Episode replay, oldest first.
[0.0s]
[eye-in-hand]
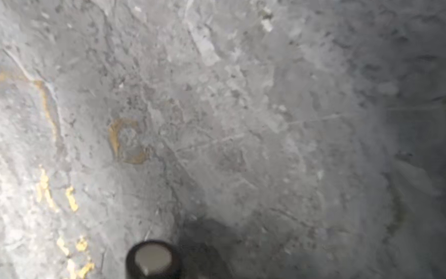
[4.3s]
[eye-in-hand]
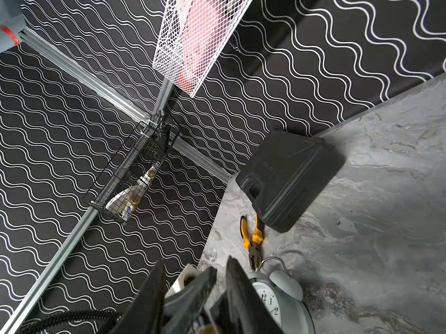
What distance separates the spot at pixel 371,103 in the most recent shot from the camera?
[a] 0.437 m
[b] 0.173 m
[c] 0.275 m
a
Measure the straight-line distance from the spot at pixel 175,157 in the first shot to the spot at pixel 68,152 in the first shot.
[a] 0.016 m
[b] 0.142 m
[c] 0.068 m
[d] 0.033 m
d
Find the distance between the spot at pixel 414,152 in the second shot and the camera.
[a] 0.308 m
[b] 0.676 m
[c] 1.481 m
a
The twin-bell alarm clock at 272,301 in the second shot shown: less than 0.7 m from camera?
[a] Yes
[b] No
a
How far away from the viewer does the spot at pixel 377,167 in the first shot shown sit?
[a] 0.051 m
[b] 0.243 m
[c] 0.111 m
c
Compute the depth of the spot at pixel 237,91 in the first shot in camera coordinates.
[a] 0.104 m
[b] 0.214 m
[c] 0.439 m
a
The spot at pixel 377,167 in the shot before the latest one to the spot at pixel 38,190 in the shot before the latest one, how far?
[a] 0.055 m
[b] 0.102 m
b
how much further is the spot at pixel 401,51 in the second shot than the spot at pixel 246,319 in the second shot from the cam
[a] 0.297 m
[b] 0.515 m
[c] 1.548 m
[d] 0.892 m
a
